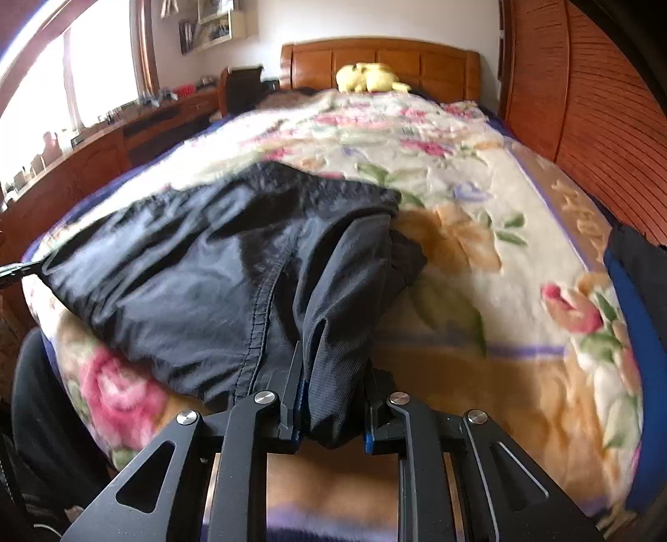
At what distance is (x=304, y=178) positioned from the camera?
1.043 feet

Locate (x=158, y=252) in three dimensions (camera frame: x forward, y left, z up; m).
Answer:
(0.221, 0.172, 0.033)

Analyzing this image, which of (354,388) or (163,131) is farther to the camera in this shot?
(163,131)

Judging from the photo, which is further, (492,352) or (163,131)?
(163,131)

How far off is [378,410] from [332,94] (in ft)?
5.42

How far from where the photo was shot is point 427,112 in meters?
1.03

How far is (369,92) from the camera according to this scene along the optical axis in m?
1.26

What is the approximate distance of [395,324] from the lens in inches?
9.39

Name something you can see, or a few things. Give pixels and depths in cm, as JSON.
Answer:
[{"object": "long desk", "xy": [137, 129], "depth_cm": 98.9}]

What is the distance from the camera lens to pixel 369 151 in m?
0.62

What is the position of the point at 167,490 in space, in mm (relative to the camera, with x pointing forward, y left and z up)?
(40, 39, -47)

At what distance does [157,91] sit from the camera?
4.085ft

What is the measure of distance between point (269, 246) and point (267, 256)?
14 millimetres

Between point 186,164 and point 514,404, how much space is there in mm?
964

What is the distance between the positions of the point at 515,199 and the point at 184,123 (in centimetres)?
181.5

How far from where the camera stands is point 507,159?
52.1 centimetres

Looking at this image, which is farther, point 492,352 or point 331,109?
point 331,109

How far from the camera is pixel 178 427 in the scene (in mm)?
61
